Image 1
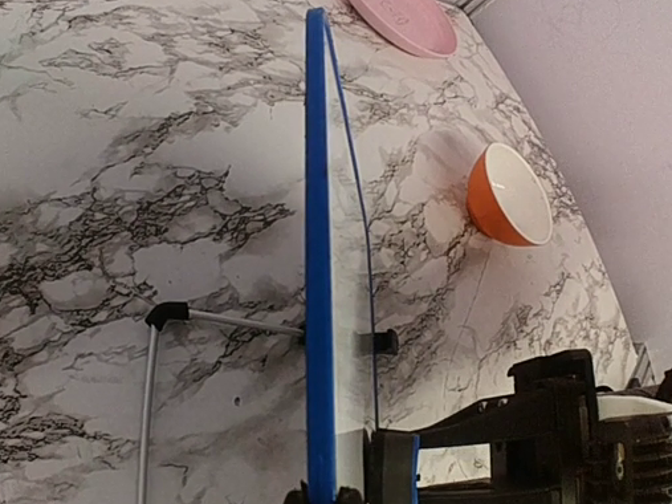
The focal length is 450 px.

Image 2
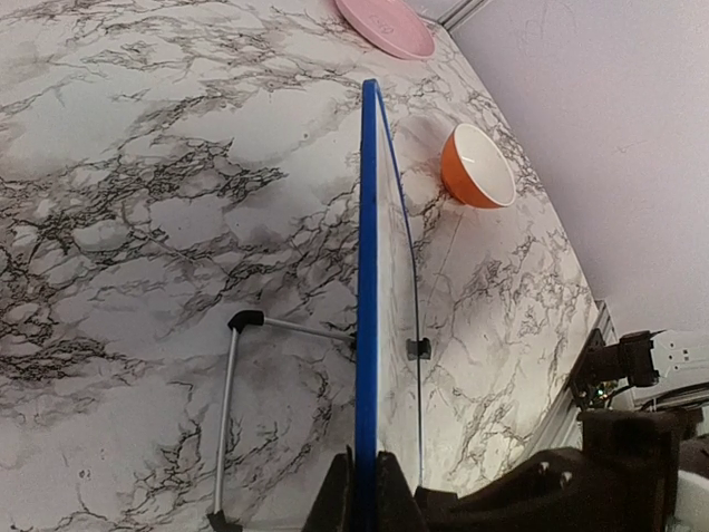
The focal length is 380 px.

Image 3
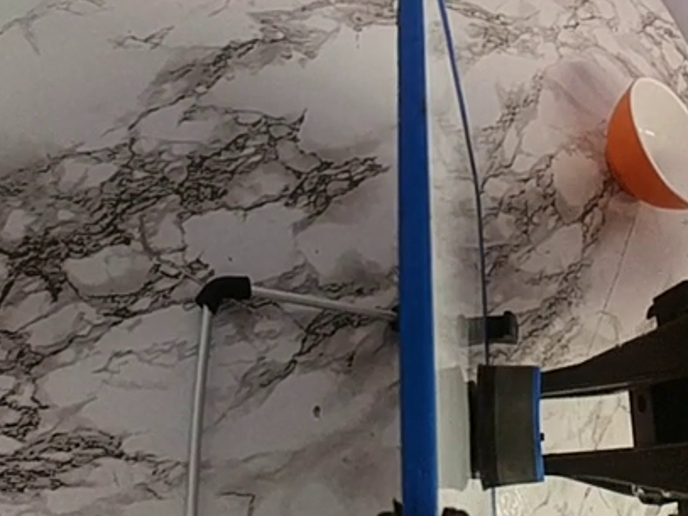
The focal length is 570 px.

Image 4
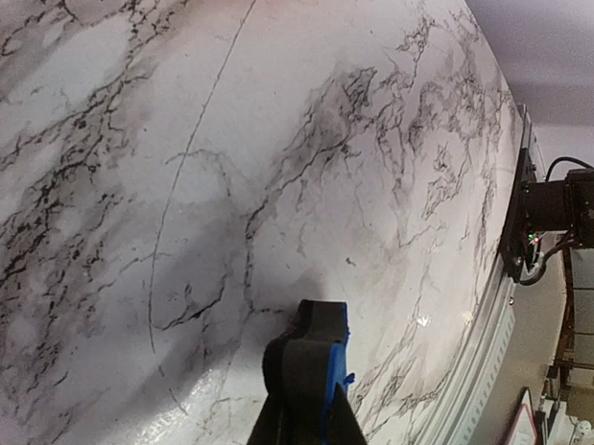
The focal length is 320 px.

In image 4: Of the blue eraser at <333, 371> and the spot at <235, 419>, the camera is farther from the spot at <235, 419>.
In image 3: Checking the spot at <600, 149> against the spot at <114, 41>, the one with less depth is the spot at <114, 41>.
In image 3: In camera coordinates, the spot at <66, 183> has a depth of 24.4 cm.
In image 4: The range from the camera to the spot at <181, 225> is 11.3 cm.
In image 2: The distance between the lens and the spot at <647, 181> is 56.7 cm.
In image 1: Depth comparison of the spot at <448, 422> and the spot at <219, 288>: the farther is the spot at <219, 288>.
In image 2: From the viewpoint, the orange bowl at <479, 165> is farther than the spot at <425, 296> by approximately 10.2 cm.
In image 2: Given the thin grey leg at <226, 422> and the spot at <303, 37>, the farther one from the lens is the spot at <303, 37>.
